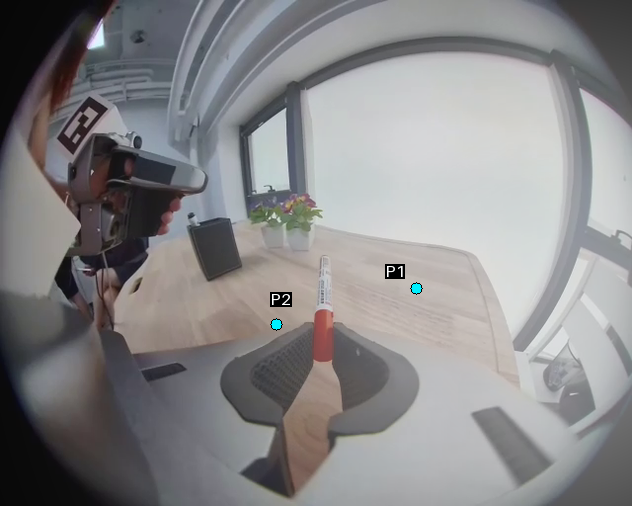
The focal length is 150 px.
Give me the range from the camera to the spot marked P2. It's roughly 17.5 cm from the lens.
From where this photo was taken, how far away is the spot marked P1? Approximately 22.6 cm.
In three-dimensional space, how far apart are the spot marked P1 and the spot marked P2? Somewhere around 22.5 cm.
